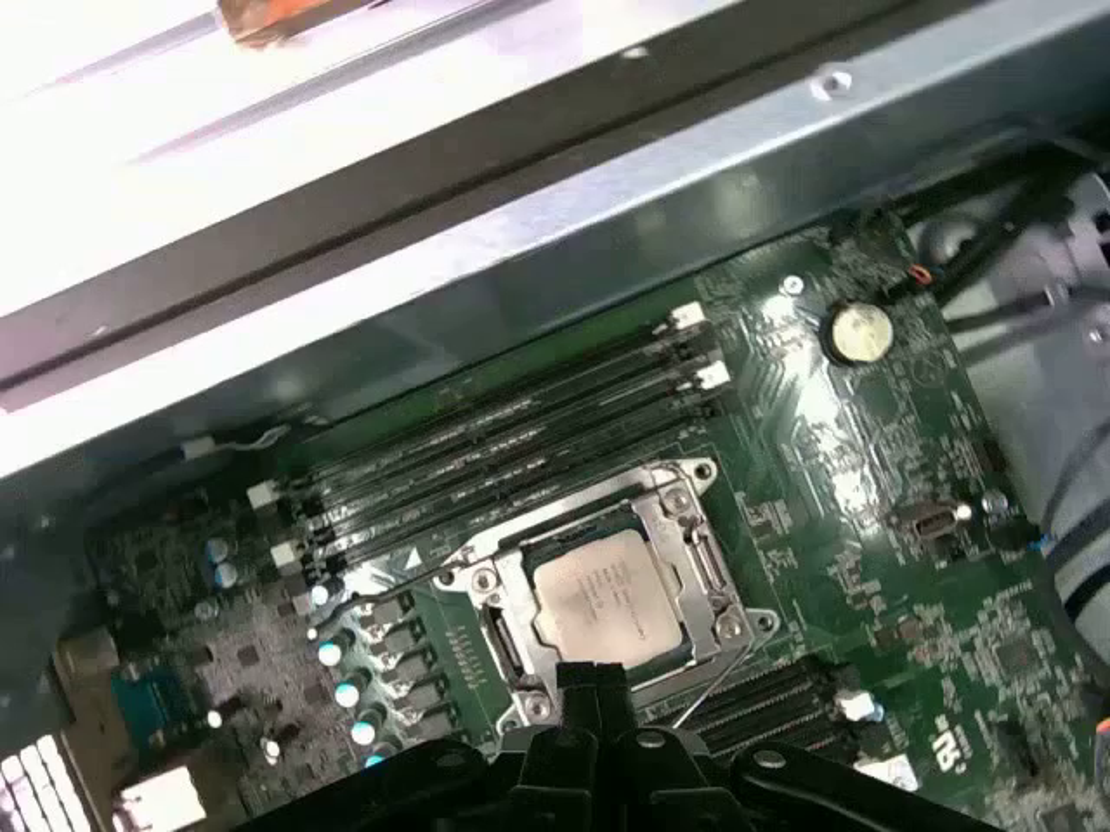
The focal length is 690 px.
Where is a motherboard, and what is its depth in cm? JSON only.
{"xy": [746, 463], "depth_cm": 23.5}
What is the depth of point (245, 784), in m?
0.236
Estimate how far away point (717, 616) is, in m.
0.230
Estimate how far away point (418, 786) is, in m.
0.100
